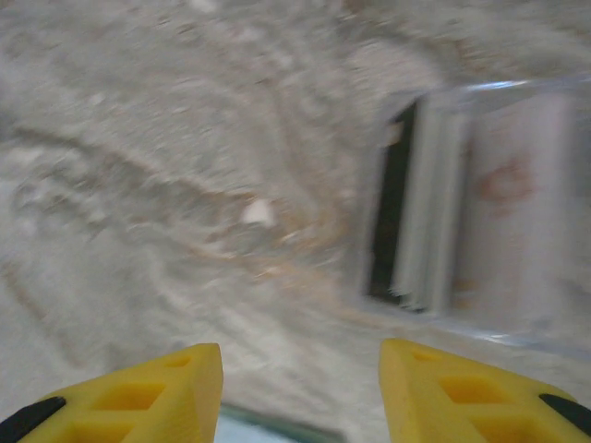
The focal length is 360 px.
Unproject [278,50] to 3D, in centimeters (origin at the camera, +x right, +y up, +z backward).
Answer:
(-1.3, 11.9, -24.8)

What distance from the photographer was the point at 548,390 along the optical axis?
0.211ft

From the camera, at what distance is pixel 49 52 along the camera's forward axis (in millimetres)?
320

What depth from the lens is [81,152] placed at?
0.936ft

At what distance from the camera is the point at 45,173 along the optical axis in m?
0.293

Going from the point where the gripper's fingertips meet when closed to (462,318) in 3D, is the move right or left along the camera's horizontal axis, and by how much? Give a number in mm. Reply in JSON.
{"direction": "right", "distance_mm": 62}

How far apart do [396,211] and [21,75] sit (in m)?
0.364

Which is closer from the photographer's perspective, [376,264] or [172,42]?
[376,264]

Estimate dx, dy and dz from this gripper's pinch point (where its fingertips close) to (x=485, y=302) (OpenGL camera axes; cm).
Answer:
(6.8, 0.6, -3.8)

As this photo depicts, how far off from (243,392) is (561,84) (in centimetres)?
24.6

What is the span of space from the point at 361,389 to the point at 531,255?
113mm

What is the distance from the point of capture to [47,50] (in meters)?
0.321

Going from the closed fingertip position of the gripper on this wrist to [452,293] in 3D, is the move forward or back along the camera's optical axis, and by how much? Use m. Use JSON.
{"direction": "forward", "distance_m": 0.047}

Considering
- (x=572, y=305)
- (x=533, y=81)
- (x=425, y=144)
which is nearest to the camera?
(x=425, y=144)

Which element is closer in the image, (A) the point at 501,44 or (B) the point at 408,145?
(B) the point at 408,145

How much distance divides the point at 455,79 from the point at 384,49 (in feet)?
0.158

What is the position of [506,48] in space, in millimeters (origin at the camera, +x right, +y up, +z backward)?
(119, 99, -203)

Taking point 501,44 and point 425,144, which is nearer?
point 425,144

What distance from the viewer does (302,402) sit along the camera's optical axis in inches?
7.87

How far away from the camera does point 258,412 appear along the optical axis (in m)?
0.206

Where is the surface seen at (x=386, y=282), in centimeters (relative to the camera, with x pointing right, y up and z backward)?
(3.7, -2.5, -15.0)

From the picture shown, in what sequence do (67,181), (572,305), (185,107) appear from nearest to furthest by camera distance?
(572,305) < (185,107) < (67,181)

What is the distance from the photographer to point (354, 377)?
0.194 m

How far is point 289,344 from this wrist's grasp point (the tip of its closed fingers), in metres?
0.120

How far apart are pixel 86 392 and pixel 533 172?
152 millimetres

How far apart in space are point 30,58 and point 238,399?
1.143ft

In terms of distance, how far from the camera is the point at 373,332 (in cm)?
19.6
